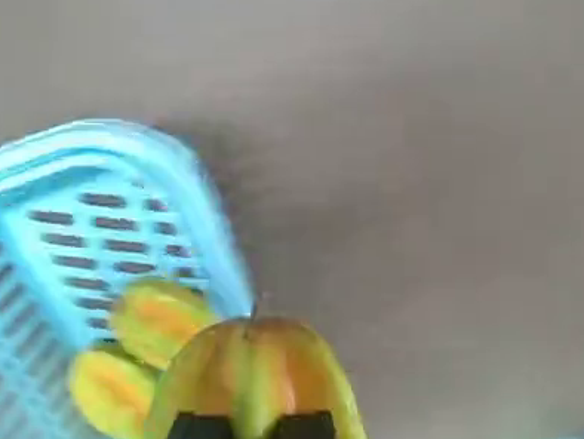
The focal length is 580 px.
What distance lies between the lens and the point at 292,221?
1.607 ft

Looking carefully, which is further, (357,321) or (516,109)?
(357,321)

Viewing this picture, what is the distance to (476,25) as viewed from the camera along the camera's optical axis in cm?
44.1

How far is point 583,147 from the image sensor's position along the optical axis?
476 millimetres

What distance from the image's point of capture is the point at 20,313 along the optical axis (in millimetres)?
463

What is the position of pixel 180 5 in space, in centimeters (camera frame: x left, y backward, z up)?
(8.2, -43.1, 15.6)

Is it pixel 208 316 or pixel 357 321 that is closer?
pixel 208 316

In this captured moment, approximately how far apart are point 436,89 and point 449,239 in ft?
0.423

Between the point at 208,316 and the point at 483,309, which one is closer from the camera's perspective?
the point at 208,316

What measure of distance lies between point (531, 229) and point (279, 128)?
0.773 ft

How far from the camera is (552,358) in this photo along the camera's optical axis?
21.49 inches

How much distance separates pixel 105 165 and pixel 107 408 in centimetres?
27.5

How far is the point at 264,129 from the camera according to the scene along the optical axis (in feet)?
1.520

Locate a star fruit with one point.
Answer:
[258, 380]

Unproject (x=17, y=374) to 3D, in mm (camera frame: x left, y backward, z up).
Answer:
(215, -437, -121)

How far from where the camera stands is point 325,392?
0.147 m

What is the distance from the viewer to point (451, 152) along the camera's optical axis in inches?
18.65

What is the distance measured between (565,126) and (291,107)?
22.3cm
